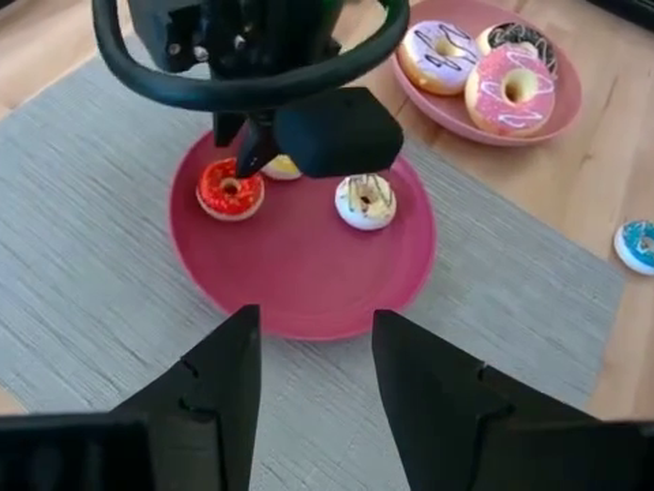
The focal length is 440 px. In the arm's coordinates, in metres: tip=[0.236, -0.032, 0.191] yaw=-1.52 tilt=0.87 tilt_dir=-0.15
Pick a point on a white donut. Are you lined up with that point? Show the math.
White donut: pixel (365, 202)
Spot straight below the gripper: (229, 429)
Offset right in the picture ≈ 0.098 m
Offset up in the picture ≈ 0.173 m
Picture right, in the arm's axes = (cos(yaw), sin(yaw)) = (cos(-1.52), sin(-1.52)) = (0.051, -0.999)
Picture up, in the arm's axes = (-sin(yaw), cos(yaw)) = (0.999, 0.051)
Move = offset right × picture right + offset up × picture up = 0.098 × (0.051, -0.999) + 0.173 × (0.999, 0.051) = (0.178, -0.089) m
Goal = tip + move = (0.236, -0.032) + (0.178, -0.089) = (0.414, -0.121) m
Length of the move = √(0.178² + (-0.089)²) = 0.199 m
Lined up (within 0.02 m)? 0.199 ≥ 0.02, so no
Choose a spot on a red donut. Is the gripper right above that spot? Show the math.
Red donut: pixel (229, 195)
Spot straight below the gripper: (229, 429)
Offset right in the picture ≈ -0.013 m
Offset up in the picture ≈ 0.161 m
Picture right, in the arm's axes = (cos(yaw), sin(yaw)) = (cos(-1.52), sin(-1.52)) = (0.051, -0.999)
Picture up, in the arm's axes = (-sin(yaw), cos(yaw)) = (0.999, 0.051)
Move = offset right × picture right + offset up × picture up = -0.013 × (0.051, -0.999) + 0.161 × (0.999, 0.051) = (0.160, 0.021) m
Goal = tip + move = (0.236, -0.032) + (0.160, 0.021) = (0.396, -0.011) m
Length of the move = √(0.160² + 0.021²) = 0.161 m
Lined up (within 0.02 m)? 0.161 ≥ 0.02, so no
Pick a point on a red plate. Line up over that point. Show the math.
Red plate: pixel (289, 261)
Spot straight below the gripper: (229, 429)
Offset right in the picture ≈ 0.037 m
Offset up in the picture ≈ 0.118 m
Picture right, in the arm's axes = (cos(yaw), sin(yaw)) = (cos(-1.52), sin(-1.52)) = (0.051, -0.999)
Picture up, in the arm's axes = (-sin(yaw), cos(yaw)) = (0.999, 0.051)
Move = offset right × picture right + offset up × picture up = 0.037 × (0.051, -0.999) + 0.118 × (0.999, 0.051) = (0.120, -0.031) m
Goal = tip + move = (0.236, -0.032) + (0.120, -0.031) = (0.356, -0.063) m
Length of the move = √(0.120² + (-0.031)²) = 0.124 m
Lined up before moving (within 0.02 m)? 0.124 ≥ 0.02, so no
